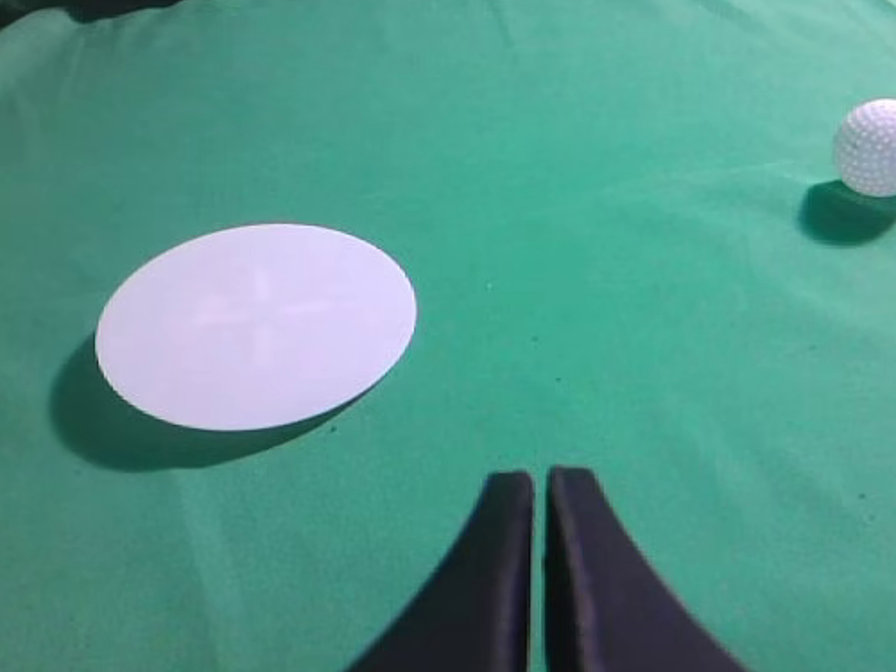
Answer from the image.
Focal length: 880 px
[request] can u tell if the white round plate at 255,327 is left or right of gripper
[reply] That's left.
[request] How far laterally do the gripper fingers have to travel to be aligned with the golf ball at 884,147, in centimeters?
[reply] Something like 13.8 cm to the right.
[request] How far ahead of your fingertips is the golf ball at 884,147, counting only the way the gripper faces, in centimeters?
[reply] 25.1 cm ahead.
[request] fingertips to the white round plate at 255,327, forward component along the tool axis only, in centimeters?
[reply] The white round plate at 255,327: 21.2 cm.
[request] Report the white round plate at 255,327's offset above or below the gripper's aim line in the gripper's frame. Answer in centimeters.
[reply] The gripper should go 5.7 cm down.
